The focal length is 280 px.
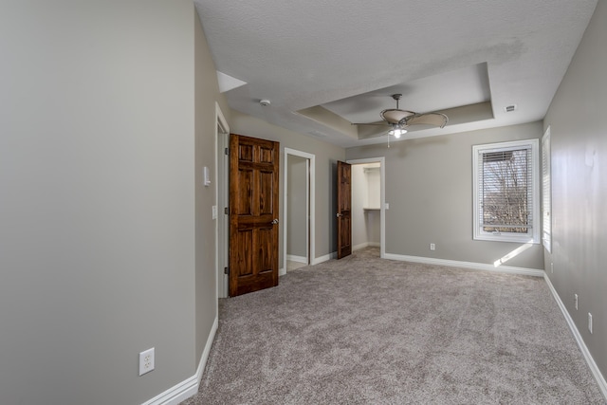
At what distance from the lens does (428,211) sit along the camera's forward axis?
17.2 feet

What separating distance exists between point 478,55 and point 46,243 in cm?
314

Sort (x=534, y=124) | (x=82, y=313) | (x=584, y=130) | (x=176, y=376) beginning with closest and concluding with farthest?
(x=82, y=313) → (x=176, y=376) → (x=584, y=130) → (x=534, y=124)

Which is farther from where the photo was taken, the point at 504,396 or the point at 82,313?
the point at 504,396

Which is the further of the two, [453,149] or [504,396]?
[453,149]

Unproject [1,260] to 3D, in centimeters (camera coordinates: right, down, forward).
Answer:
(-119, 23, 110)

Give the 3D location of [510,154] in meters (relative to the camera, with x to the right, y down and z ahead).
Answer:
(3.35, -0.78, 4.52)

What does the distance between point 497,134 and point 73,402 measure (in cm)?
575

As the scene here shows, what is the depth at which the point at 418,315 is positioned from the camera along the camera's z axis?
113 inches

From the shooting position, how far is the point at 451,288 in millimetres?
3734

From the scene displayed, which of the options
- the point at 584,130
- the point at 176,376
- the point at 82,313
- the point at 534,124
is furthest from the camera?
the point at 534,124

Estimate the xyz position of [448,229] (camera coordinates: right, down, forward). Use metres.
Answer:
(2.61, 0.48, 5.04)

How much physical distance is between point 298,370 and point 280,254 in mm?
2564

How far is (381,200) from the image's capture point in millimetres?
5773

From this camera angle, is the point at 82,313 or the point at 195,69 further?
the point at 195,69

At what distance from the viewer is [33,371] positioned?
119 centimetres

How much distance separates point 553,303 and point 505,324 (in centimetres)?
105

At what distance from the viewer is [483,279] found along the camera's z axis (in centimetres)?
417

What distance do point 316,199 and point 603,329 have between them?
405 centimetres

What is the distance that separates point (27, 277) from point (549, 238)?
501cm

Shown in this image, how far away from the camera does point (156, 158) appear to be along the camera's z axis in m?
1.54

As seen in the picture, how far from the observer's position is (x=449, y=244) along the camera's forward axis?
198 inches

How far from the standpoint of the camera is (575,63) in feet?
7.50
